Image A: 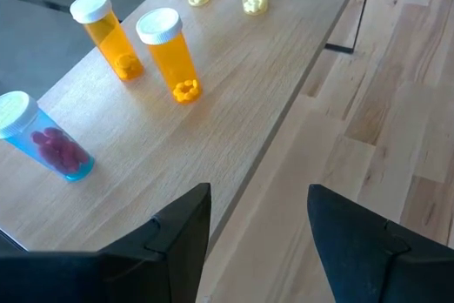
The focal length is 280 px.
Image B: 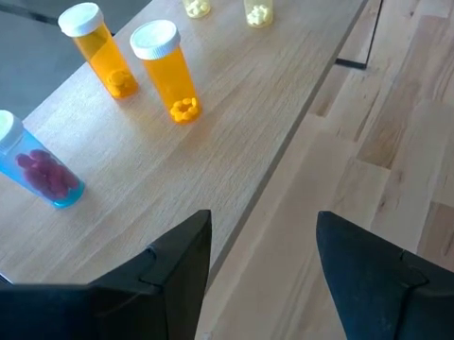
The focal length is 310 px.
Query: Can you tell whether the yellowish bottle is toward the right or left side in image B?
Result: Left
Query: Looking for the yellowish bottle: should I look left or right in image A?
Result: Left
